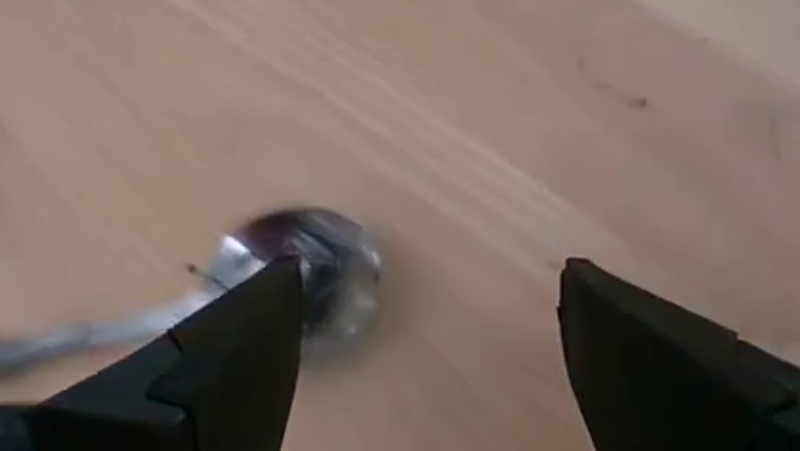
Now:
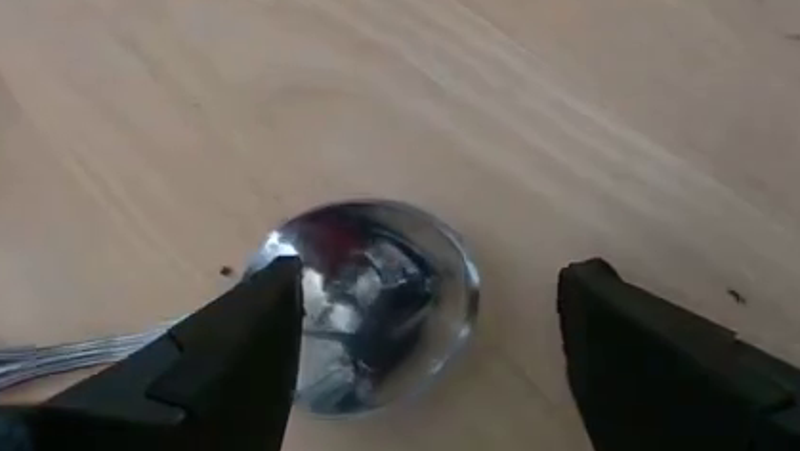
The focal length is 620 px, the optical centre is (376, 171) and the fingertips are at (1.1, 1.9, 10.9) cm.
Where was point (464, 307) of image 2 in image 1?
[369, 284]
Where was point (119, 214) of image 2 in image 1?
[98, 224]
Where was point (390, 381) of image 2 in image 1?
[318, 342]
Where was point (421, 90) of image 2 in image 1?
[341, 123]
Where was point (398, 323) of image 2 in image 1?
[323, 298]
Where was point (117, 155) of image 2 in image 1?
[95, 175]
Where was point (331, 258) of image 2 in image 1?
[273, 252]
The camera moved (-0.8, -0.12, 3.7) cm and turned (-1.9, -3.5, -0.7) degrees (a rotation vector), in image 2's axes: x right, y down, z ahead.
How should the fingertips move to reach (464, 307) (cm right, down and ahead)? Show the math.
Match in image 1: (369, 284)
Lens distortion: small
With the camera's turn undone = (369, 284) rotated by (1.9, 3.5, 0.7) degrees = (406, 263)
Parallax in x = 406 − 464 = -58 px
Pixels from centre = 406 − 376 = 30 px
Depth = (focal length × move right − pixels from centre × move ahead) ÷ parallax = (620 × (-0.8) − 30 × 3.7) ÷ (-58) = (-496 − 111) ÷ (-58) = -607 ÷ (-58) = 10.5 cm
Right of the camera = (x − centre x) × depth ÷ focal length = (464 − 376) × 10.5 ÷ 620 = 1.5 cm
Down from the camera = (y − centre y) × depth ÷ focal length = (307 − 171) × 10.5 ÷ 620 = 2.3 cm
From the fingertips = (right, down, depth) − fingertips = (1.5, 2.3, 10.5) − (1.1, 1.9, 10.9) = (0.4, 0.4, -0.4) cm
Between the fingers? yes
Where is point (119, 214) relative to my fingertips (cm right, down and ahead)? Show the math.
Match in image 1: (98, 224)
Lens distortion: small
With the camera's turn undone = (98, 224) rotated by (1.9, 3.5, 0.7) degrees = (142, 199)
Parallax in x = 142 − 119 = 23 px
Pixels from centre = 142 − 376 = -234 px
Depth = (focal length × move right − pixels from centre × move ahead) ÷ parallax = (620 × (-0.8) − (-234) × 3.7) ÷ 23 = (-496 − (-865.8)) ÷ 23 = 369.8 ÷ 23 = 16.1 cm
Right of the camera = (x − centre x) × depth ÷ focal length = (119 − 376) × 16.1 ÷ 620 = -6.7 cm
Down from the camera = (y − centre y) × depth ÷ focal length = (214 − 171) × 16.1 ÷ 620 = 1.1 cm
From the fingertips = (right, down, depth) − fingertips = (-6.7, 1.1, 16.1) − (1.1, 1.9, 10.9) = (-7.8, -0.8, 5.2) cm
Between the fingers? no
